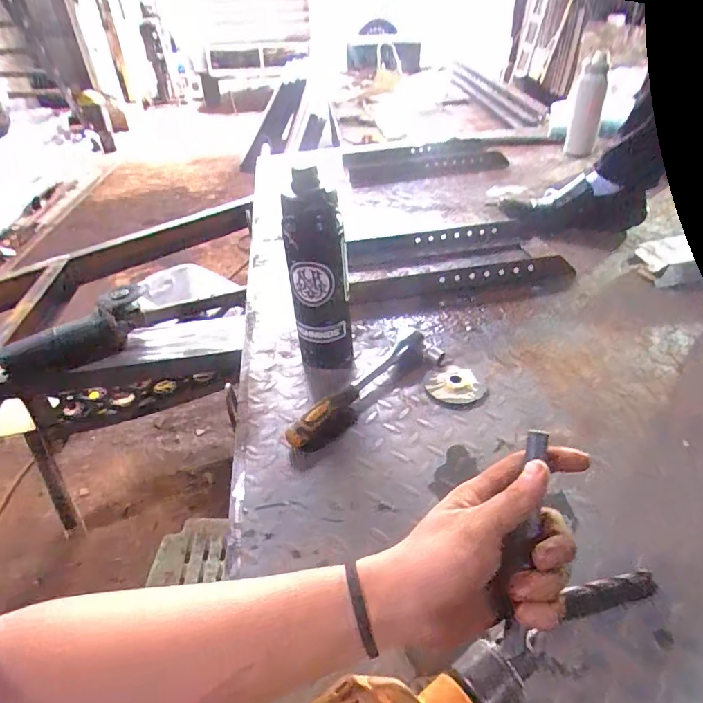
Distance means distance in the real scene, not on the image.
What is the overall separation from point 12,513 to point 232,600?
2019mm

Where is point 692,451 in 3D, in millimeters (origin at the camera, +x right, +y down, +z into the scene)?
(366, 107, 501)

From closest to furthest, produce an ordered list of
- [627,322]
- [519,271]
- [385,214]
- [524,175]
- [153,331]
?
[627,322], [519,271], [153,331], [385,214], [524,175]

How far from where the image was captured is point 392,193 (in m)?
1.246

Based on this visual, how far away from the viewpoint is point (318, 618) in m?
0.284

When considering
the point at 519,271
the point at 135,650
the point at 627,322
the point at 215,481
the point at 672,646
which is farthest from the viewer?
the point at 215,481

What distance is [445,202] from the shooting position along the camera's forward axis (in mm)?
1173

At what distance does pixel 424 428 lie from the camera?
1.825ft

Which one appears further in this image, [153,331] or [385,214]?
[385,214]

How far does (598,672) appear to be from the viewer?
1.173 ft

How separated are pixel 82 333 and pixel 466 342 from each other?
2.265 feet

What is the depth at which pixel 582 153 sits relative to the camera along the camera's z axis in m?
1.439

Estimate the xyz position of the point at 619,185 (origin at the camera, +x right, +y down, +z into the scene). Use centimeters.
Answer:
(53.9, -33.5, 94.1)

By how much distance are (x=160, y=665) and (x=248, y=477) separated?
25.2cm

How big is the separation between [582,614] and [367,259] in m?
0.689

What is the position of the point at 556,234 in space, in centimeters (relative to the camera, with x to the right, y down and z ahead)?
(42.9, -24.4, 97.8)

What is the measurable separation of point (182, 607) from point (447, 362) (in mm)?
454

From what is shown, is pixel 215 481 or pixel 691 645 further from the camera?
pixel 215 481

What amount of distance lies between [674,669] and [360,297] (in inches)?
23.48

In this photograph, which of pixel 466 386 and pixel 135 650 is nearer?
pixel 135 650

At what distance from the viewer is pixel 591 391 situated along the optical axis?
590 mm

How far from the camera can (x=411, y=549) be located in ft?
0.978

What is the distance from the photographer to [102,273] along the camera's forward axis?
4.364ft
